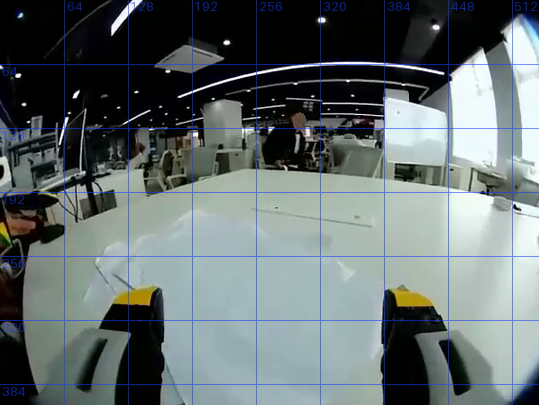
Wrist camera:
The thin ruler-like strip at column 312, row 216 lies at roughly 1.4 feet from the camera.
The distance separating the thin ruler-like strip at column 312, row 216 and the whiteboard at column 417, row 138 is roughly 5.9 feet.
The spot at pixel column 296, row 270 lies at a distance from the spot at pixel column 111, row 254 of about 1.1 feet.
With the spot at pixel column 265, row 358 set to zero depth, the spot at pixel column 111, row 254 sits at 0.5 feet.
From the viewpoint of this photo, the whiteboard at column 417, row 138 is 4.8 feet away.
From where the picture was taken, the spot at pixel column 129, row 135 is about 15.1 feet away.
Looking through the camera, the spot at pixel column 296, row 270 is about 0.8 feet away.
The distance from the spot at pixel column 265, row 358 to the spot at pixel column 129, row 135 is 21.2 feet.
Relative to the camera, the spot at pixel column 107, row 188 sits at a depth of 4.8 feet.
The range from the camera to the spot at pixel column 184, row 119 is 15.6 feet.
